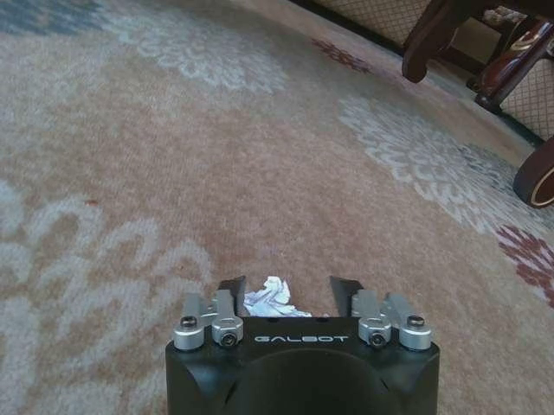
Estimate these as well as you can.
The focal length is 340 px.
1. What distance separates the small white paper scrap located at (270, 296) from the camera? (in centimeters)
23.6
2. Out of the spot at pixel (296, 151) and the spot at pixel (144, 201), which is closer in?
spot at pixel (144, 201)
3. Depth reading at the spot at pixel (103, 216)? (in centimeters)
23.7
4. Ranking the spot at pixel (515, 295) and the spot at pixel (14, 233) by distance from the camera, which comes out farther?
spot at pixel (515, 295)
